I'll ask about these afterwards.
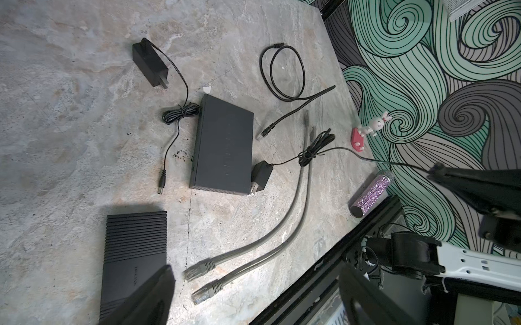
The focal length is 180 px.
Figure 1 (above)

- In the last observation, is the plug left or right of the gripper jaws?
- left
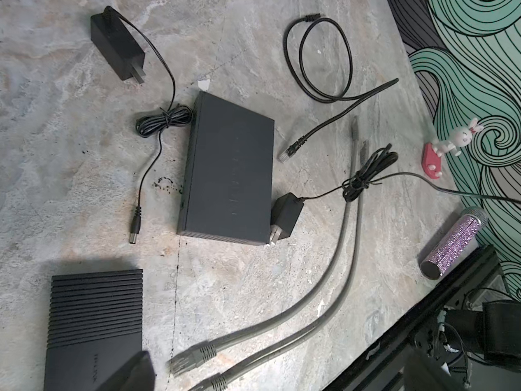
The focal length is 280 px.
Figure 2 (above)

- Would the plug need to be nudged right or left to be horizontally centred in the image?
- right
